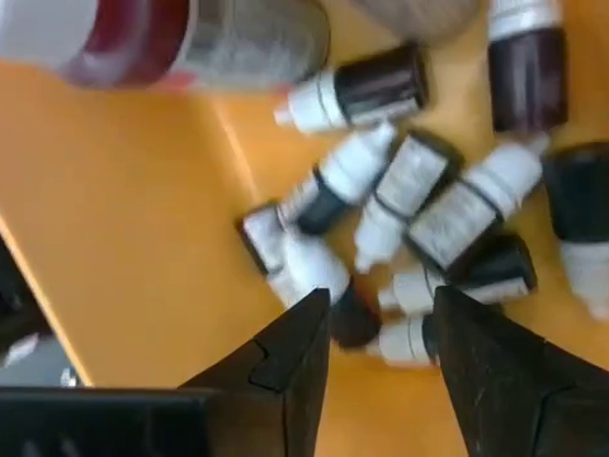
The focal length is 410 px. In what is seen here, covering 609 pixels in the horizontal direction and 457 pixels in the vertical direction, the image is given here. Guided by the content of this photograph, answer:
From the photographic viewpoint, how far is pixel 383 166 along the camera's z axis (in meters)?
0.125

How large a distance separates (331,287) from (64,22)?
0.319 ft

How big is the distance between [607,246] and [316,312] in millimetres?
79

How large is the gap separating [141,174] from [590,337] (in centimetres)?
14.9

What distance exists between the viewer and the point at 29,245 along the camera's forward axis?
0.340 ft

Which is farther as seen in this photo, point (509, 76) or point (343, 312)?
point (343, 312)

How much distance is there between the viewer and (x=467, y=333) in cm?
8.0

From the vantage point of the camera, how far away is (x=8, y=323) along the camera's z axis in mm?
126

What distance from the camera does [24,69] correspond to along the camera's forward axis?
0.388 feet

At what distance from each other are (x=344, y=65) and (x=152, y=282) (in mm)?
86

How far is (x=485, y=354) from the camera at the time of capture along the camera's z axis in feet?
0.237

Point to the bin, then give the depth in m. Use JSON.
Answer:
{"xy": [113, 217], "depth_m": 0.121}

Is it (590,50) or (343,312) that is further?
(343,312)

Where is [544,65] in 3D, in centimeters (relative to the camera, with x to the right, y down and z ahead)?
(6.0, -4.1, 9.8)

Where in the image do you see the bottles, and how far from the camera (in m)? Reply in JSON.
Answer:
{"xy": [456, 208], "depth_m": 0.112}

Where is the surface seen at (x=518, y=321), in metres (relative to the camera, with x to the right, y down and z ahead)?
(0.069, 0.030, 0.128)

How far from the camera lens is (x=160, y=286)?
12.4cm

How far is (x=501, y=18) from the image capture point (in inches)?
3.98
